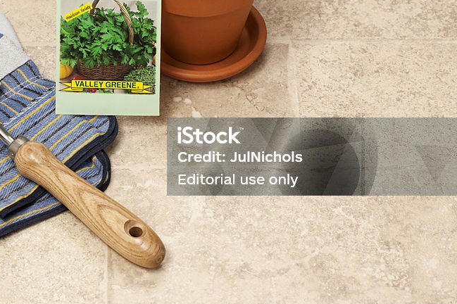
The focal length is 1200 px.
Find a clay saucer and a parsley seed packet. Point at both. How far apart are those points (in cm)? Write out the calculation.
Clay saucer: at (228, 63), depth ~ 93.1 cm
Parsley seed packet: at (108, 43), depth ~ 87.8 cm
Gap across the image ~ 9.5 cm
Depth gap = 93.1 - 87.8 = 5.3 cm
Straight-line distance = sqrt(gap across the image**2 + depth gap**2) = sqrt(9.5**2 + 5.3**2) = 10.9 cm
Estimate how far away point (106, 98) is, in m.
0.89
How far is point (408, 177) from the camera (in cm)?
87.6
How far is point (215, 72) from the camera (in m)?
0.92
